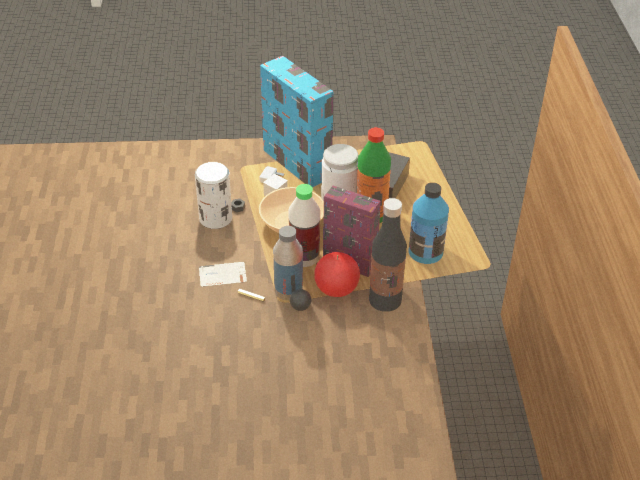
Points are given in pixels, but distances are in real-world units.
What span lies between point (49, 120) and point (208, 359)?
5.932 ft

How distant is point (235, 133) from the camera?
3158 millimetres

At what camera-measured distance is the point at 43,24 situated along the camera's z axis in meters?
3.658

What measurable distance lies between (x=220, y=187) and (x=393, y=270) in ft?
1.269

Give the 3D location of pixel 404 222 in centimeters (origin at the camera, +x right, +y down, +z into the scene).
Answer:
(16.9, -3.5, 191.8)

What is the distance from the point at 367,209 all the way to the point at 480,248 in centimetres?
29.0

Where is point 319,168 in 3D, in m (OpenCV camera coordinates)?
(-0.001, -0.147, 1.976)

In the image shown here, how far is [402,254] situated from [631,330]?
0.404 metres

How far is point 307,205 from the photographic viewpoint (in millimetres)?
1737

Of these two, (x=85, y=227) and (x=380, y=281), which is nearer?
(x=380, y=281)

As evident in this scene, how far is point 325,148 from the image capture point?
1.953 m

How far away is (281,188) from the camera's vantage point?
6.332ft

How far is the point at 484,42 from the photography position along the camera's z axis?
358.8cm

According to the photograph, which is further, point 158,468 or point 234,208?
point 234,208

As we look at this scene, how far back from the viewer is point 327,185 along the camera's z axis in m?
1.887

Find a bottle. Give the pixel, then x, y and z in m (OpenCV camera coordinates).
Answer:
(287, 263), at (-0.057, 0.041, 1.694)

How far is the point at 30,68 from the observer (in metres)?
3.434

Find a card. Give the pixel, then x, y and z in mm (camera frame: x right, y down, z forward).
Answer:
(222,274), at (-183, 65, 1805)
